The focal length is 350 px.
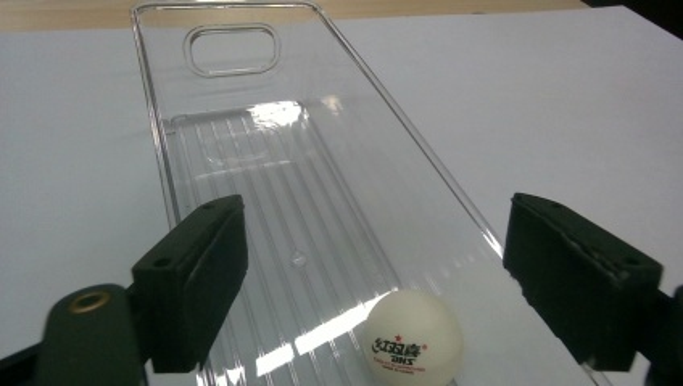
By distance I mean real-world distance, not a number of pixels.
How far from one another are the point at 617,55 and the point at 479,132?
0.285 meters

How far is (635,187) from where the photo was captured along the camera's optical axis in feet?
0.887

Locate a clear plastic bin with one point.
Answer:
[266, 161]

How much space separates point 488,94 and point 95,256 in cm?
31.6

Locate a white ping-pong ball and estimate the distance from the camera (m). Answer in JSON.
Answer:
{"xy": [414, 338], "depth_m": 0.126}

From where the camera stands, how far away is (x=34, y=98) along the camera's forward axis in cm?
22.0

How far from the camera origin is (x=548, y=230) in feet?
0.253

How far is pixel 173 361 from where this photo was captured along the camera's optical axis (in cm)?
6.8

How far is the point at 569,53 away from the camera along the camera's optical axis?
1.300 ft

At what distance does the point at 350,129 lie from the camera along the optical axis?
0.833ft

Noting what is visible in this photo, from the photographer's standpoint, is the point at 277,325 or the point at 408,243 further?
the point at 408,243

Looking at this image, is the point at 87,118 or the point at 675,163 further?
the point at 675,163

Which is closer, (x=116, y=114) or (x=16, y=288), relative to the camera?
(x=16, y=288)

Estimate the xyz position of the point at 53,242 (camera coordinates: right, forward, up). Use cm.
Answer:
(-14.0, 16.8, -2.4)

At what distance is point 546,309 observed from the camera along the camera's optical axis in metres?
0.078

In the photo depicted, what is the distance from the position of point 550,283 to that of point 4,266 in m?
0.216

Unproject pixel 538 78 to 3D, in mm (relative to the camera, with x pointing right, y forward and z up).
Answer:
(199, 350, 117)

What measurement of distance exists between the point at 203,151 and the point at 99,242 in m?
0.075

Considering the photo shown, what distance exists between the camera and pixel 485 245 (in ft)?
0.693
